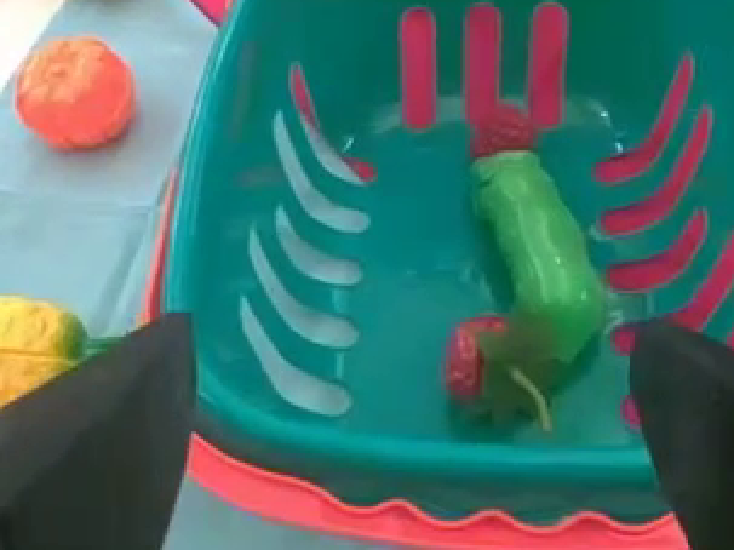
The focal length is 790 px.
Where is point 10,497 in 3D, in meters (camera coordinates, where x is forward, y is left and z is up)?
(0.062, 0.028, -0.018)

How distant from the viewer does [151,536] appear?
10.0cm

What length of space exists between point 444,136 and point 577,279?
0.335 ft

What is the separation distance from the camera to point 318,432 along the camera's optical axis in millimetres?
173

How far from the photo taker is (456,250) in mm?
306

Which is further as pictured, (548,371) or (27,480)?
(548,371)

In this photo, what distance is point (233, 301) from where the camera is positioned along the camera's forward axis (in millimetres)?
228

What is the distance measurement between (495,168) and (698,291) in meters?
0.083

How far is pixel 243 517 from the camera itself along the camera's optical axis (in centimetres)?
25.4

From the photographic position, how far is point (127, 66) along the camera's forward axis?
39.2cm

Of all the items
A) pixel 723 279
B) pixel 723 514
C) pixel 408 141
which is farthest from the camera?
pixel 408 141

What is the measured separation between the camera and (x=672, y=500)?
10.1cm

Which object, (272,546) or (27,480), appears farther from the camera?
(272,546)

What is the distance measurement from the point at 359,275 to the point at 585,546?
0.520 feet

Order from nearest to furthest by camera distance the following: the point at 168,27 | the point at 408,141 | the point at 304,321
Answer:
the point at 304,321 → the point at 408,141 → the point at 168,27

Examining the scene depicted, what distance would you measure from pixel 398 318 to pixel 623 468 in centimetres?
13.9

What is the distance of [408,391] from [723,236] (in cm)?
11.2

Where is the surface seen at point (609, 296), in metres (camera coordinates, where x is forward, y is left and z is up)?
(0.286, -0.086, -0.008)

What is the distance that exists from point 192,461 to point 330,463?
3.2 centimetres

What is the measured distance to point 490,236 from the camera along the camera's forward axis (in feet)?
1.000

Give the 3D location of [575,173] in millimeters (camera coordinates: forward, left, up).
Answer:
(322, -84, 42)

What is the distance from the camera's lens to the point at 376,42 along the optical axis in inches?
12.78

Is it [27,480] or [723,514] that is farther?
[723,514]
